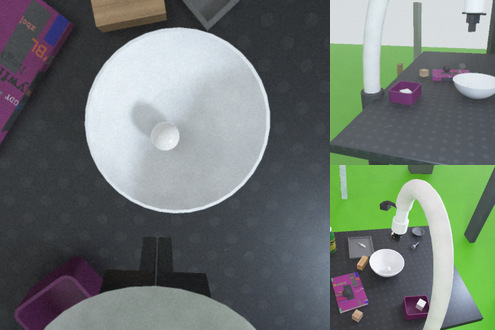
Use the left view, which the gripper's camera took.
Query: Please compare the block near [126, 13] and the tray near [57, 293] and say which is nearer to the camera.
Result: Closer: the block
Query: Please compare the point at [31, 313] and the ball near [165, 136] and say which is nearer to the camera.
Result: Closer: the ball near [165, 136]
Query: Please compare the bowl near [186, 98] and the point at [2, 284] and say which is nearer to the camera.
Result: Closer: the bowl near [186, 98]
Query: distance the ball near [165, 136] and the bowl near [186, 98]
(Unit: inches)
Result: I'd say 2.1 inches.
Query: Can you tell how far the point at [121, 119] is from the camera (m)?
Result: The camera is 0.352 metres from the point at [121, 119].
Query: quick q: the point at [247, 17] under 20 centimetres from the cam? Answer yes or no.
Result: no
